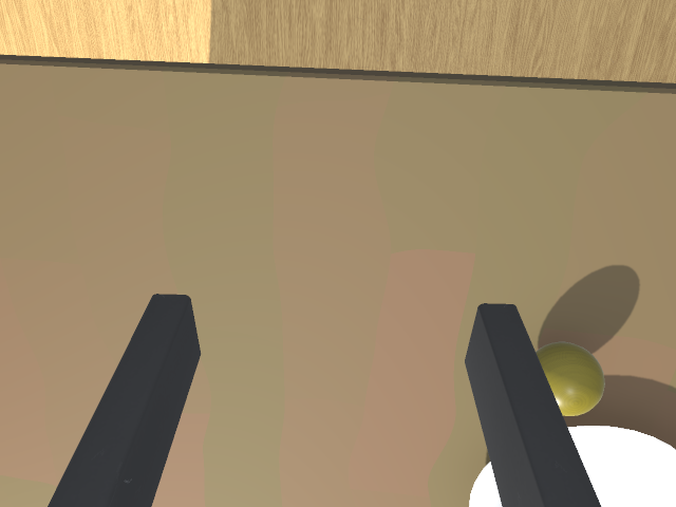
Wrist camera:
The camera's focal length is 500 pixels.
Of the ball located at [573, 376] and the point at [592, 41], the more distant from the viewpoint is the point at [592, 41].
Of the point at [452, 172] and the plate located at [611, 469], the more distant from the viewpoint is the plate located at [611, 469].
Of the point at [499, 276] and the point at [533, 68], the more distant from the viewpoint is the point at [533, 68].
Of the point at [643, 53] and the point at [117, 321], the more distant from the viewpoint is the point at [643, 53].
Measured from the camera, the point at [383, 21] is 40.7 in away.
